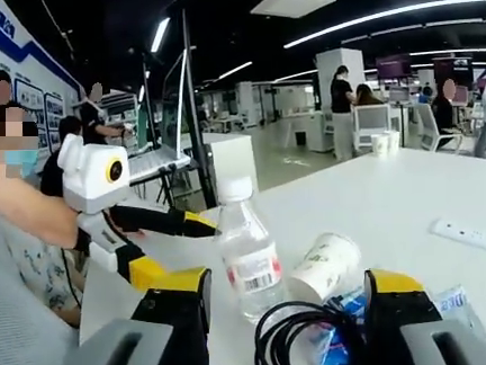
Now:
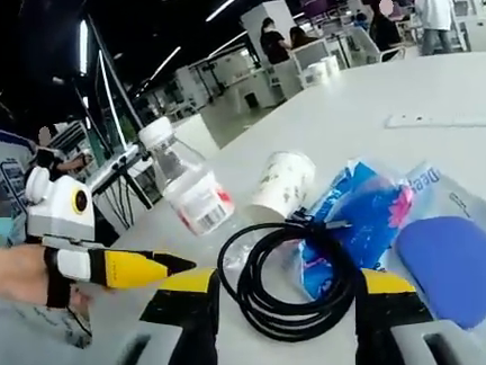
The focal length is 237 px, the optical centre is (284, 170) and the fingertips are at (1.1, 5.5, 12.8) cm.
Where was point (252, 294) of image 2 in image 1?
[276, 361]
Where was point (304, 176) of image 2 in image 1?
[349, 265]
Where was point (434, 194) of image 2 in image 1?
[455, 318]
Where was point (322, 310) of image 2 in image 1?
out of view
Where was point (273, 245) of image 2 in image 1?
[307, 324]
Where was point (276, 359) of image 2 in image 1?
out of view
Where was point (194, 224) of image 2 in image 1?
[239, 282]
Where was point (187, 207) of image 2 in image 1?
[240, 267]
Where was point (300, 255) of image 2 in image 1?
[328, 340]
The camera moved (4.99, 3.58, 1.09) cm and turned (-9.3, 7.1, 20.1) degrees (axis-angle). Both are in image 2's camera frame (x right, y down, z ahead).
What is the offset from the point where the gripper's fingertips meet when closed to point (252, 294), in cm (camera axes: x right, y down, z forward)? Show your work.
Match in image 1: (276, 361)
Lens distortion: too large to triangulate
Depth by eye: about 16.8 cm
Right of the camera: about -2.6 cm
Down from the camera: about 9.8 cm
Offset = (right, down, depth) - fingertips = (-2.6, 9.8, 16.8) - (1.1, 5.5, 12.8) = (-3.7, 4.3, 4.0) cm
Between the fingers? no
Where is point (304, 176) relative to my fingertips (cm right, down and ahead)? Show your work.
Match in image 1: (349, 265)
Lens distortion: too large to triangulate
Depth by eye: about 27.3 cm
Right of the camera = (x - centre x) * depth / focal length = (304 - 284) * 27.3 / 237 = 2.3 cm
Down from the camera = (y - centre y) * depth / focal length = (176 - 170) * 27.3 / 237 = 0.7 cm
Offset = (right, down, depth) - fingertips = (2.3, 0.7, 27.3) - (1.1, 5.5, 12.8) = (1.2, -4.8, 14.5) cm
Between the fingers? no
